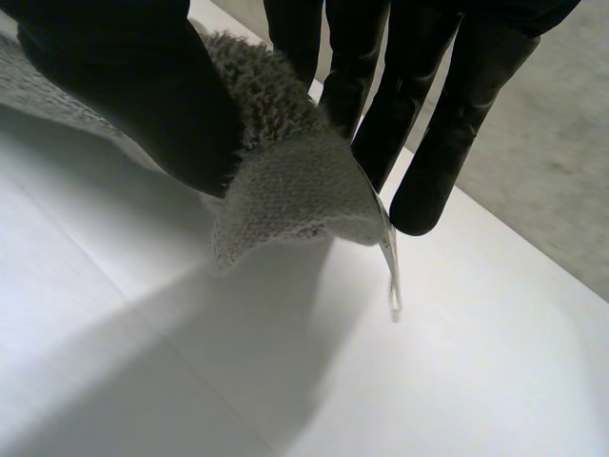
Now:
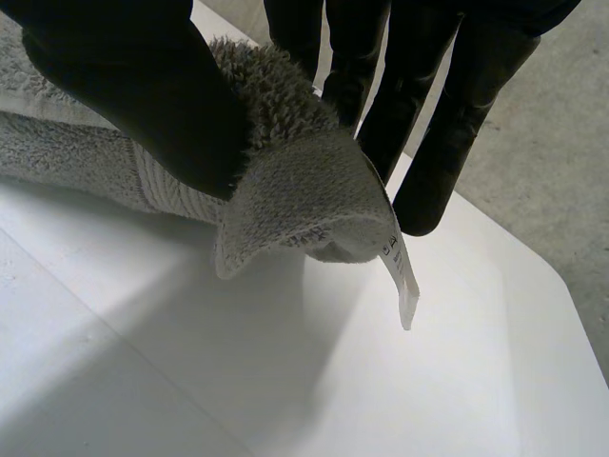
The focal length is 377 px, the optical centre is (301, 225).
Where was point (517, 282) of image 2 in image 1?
[594, 339]
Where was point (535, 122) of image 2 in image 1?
out of view
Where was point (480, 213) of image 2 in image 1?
[546, 259]
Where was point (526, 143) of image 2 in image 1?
[600, 188]
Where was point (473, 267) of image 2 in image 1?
[548, 322]
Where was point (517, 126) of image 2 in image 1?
[590, 170]
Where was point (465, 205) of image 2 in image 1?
[530, 249]
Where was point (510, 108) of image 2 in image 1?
[583, 151]
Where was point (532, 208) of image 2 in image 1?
[605, 256]
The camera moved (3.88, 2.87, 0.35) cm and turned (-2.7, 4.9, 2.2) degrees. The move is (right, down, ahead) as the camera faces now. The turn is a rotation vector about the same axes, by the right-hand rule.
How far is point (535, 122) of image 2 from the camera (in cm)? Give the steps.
Same point in image 1: out of view, so can't triangulate
Depth: about 53.1 cm
